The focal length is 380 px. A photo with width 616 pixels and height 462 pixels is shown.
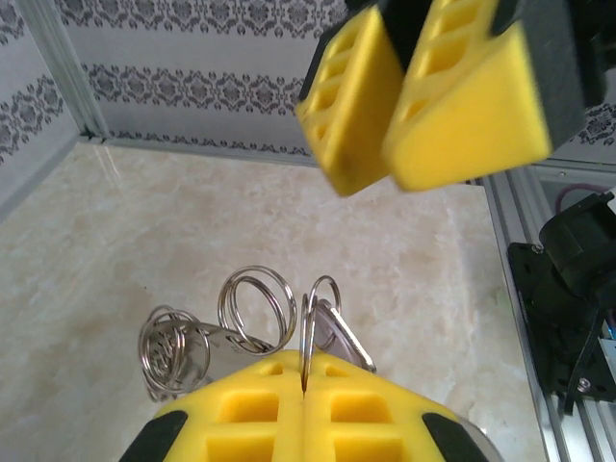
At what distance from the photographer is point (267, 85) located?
0.638 m

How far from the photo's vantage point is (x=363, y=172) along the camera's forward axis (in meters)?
0.119

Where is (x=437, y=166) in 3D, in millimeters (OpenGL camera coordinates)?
(34, 17, -94)

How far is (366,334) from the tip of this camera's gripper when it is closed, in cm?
34.7

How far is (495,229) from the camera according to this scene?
534mm

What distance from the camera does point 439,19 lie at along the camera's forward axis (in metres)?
0.098

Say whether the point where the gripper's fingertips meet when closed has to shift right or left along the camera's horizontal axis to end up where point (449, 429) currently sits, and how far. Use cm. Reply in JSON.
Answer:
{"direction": "right", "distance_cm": 2.3}

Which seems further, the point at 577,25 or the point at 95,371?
the point at 95,371

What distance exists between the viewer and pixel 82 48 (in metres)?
0.648

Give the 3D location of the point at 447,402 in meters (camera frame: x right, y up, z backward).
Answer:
(0.144, -0.167, -0.373)

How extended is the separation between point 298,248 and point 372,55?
1.308ft

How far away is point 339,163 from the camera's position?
0.111m

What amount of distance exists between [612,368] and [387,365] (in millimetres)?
237

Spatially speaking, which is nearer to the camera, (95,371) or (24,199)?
(95,371)

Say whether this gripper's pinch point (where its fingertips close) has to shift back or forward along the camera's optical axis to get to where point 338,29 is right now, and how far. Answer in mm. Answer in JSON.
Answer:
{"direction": "forward", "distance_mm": 42}

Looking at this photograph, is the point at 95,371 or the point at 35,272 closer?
the point at 95,371

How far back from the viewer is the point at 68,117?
2.316ft

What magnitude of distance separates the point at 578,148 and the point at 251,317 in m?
0.593

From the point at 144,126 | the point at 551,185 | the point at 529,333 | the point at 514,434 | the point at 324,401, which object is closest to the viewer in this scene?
the point at 324,401

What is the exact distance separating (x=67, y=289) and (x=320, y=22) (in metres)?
0.503

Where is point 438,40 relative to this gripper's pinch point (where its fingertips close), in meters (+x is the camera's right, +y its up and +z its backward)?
(0.033, 0.083, 0.000)

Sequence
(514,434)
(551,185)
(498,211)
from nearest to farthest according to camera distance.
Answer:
(514,434) < (498,211) < (551,185)

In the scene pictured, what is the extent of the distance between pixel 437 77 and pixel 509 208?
54.8 cm

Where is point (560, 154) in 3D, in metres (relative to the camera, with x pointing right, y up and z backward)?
(0.435, 0.134, -0.628)

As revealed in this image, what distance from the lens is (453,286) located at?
0.467 metres

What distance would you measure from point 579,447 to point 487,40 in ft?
1.360

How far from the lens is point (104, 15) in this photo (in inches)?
23.66
